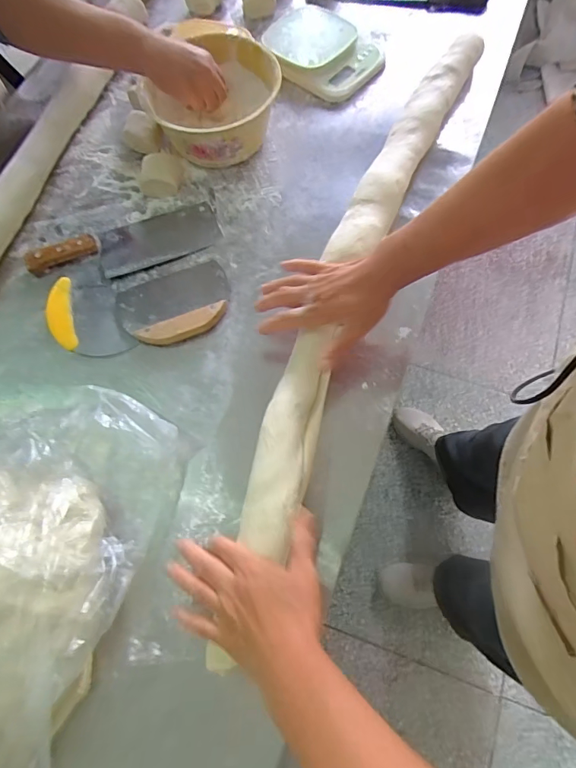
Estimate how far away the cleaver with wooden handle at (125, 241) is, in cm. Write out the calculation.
Edge pixels: (31, 272), (218, 221)
Physical span ~ 28.5 cm
Apparent span = sqrt((218 - 31)**2 + (272 - 221)**2) = 194 px
Focal length ~ 450 px
Depth = focal length * physical span / apparent span = 450 * 28.5 / 194 = 66.1 cm
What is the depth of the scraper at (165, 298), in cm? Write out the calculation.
Edge pixels: (120, 325), (229, 290)
Physical span ~ 15.7 cm
Apparent span = sqrt((229 - 120)**2 + (325 - 290)**2) = 114 px
Depth = focal length * physical span / apparent span = 450 * 15.7 / 114 = 62.0 cm
